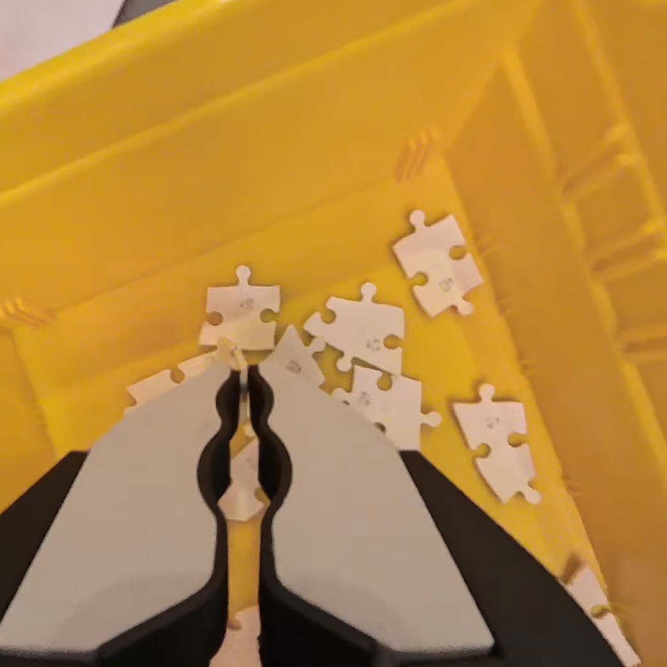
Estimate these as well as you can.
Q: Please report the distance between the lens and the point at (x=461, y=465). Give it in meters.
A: 0.198 meters
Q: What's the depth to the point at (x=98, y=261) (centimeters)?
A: 17.7 centimeters
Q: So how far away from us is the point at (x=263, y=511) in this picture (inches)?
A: 7.5 inches
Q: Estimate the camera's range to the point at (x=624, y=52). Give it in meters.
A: 0.134 meters
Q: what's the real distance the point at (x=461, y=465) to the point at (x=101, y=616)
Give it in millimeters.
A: 160 millimeters
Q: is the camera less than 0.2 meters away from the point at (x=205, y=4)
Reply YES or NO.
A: YES
